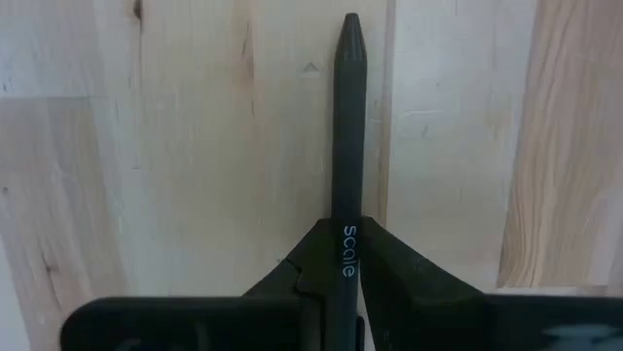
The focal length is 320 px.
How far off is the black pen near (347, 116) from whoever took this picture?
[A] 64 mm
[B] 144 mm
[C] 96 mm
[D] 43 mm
[C]
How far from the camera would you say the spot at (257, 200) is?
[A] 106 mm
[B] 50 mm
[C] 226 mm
[A]
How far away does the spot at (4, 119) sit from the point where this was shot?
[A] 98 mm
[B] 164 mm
[A]
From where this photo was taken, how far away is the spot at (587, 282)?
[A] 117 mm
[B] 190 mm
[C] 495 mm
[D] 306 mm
[A]
